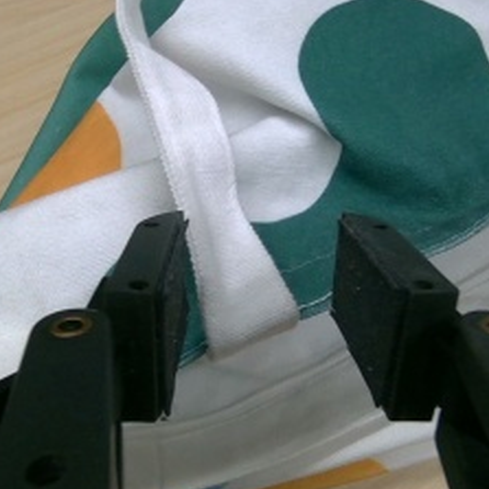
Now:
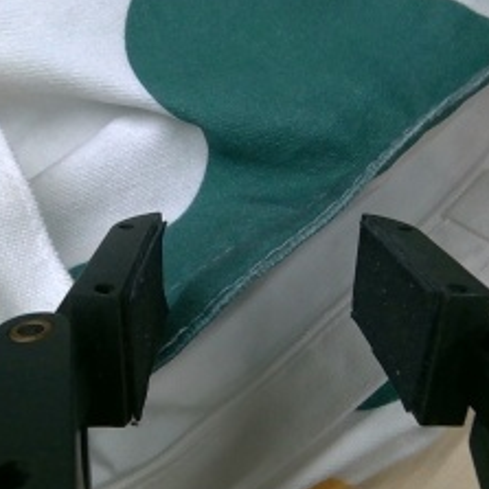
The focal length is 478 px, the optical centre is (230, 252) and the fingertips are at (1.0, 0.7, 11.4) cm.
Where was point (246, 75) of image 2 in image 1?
[386, 117]
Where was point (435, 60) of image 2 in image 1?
out of view
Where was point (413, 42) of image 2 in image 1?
out of view
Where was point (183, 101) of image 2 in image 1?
[339, 122]
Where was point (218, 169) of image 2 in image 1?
[339, 182]
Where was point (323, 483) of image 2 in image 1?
[362, 462]
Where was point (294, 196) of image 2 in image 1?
[396, 222]
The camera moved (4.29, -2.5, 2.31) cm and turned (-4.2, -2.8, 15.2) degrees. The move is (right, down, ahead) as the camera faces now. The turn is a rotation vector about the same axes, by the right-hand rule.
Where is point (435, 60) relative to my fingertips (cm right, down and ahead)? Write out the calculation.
Same point in image 1: out of view, so can't triangulate
Estimated depth ≈ 15.4 cm
Right of the camera = (x - centre x) × depth / focal length = (435 - 230) × 15.4 / 478 = 6.6 cm
Down from the camera = (y - centre y) × depth / focal length = (60 - 252) × 15.4 / 478 = -6.2 cm
Offset = (right, down, depth) - fingertips = (6.6, -6.2, 15.4) - (1.0, 0.7, 11.4) = (5.6, -6.9, 4.0) cm
Is that point where the fingertips would close? no
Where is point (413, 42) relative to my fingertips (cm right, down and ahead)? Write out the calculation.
Same point in image 1: out of view, so can't triangulate
Estimated depth ≈ 15.6 cm
Right of the camera = (x - centre x) × depth / focal length = (413 - 230) × 15.6 / 478 = 6.0 cm
Down from the camera = (y - centre y) × depth / focal length = (42 - 252) × 15.6 / 478 = -6.9 cm
Offset = (right, down, depth) - fingertips = (6.0, -6.9, 15.6) - (1.0, 0.7, 11.4) = (5.0, -7.6, 4.2) cm
Is that point where the fingertips would close? no
